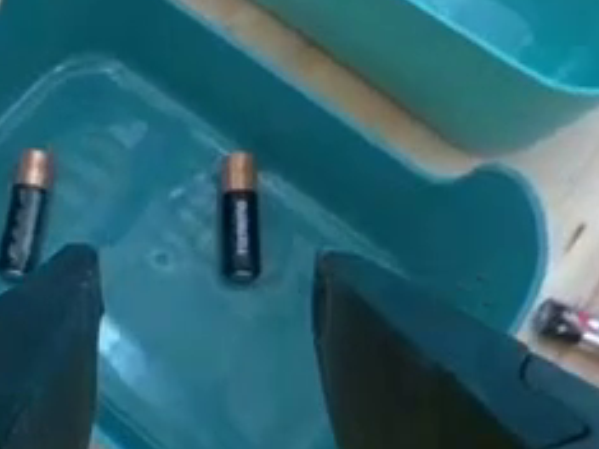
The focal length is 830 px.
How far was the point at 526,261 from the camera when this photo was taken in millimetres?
266

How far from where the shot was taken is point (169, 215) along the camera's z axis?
12.52 inches

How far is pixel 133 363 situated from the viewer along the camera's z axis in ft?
0.970

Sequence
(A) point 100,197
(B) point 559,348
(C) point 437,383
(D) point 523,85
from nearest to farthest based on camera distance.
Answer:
(C) point 437,383 < (D) point 523,85 < (A) point 100,197 < (B) point 559,348

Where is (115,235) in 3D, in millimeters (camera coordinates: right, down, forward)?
(-70, 5, 310)

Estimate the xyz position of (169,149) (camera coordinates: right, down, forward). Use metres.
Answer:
(-0.053, -0.030, 0.327)

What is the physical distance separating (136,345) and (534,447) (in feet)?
0.809

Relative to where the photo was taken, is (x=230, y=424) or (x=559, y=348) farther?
(x=559, y=348)

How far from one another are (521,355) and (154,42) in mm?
264

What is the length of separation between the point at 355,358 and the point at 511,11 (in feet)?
1.084

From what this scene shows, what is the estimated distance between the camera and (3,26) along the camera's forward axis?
0.941 feet

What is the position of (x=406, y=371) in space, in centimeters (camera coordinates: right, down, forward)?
(0.9, 1.3, 8.2)

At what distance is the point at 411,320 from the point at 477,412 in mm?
16

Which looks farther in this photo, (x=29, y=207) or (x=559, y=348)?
(x=559, y=348)

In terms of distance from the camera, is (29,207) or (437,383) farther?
(29,207)

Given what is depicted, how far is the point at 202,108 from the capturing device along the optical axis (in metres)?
0.330

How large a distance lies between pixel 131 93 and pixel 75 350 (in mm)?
262

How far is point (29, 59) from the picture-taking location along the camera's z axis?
309 mm

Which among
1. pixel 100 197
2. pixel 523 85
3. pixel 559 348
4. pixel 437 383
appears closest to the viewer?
pixel 437 383

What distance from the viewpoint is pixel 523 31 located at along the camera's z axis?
1.279 ft

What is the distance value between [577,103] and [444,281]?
0.244 ft

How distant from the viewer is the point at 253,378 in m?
0.304

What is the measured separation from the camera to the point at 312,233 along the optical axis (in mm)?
328
